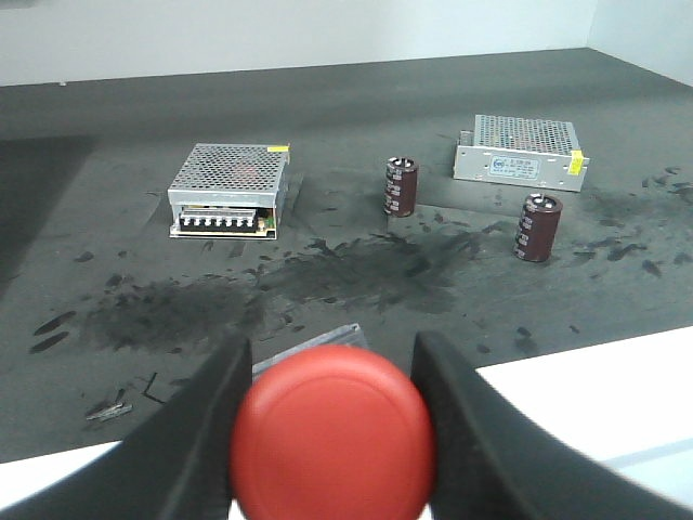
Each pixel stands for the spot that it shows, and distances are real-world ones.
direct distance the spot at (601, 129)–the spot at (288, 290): 514 mm
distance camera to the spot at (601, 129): 707 mm
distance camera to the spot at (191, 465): 69 mm
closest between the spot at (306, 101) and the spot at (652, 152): The spot at (652, 152)
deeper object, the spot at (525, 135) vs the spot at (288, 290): The spot at (525, 135)
